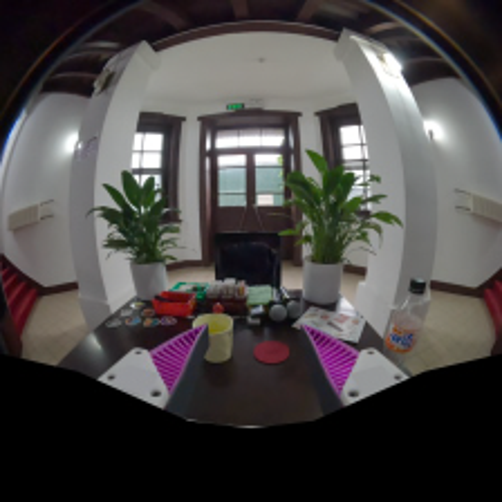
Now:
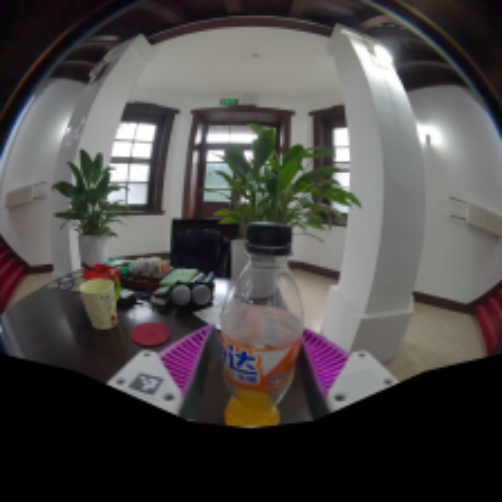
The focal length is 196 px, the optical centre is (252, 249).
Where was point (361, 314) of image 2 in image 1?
[391, 306]
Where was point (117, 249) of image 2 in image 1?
hidden
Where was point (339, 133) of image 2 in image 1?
[345, 131]
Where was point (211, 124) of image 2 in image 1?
[219, 129]
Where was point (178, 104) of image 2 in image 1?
[183, 111]
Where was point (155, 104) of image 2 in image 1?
[160, 112]
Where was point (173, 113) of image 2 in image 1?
[180, 120]
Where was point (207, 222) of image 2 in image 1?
[252, 236]
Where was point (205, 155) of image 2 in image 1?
[216, 161]
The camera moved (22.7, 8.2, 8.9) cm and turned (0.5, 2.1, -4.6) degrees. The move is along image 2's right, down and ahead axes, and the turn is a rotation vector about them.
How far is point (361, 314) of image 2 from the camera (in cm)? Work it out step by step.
Same point in image 1: (391, 306)
Lens distortion: too large to triangulate
Depth ~ 95.4 cm
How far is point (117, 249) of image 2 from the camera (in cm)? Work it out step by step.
Same point in image 1: hidden, so can't triangulate
Depth ~ 281.3 cm
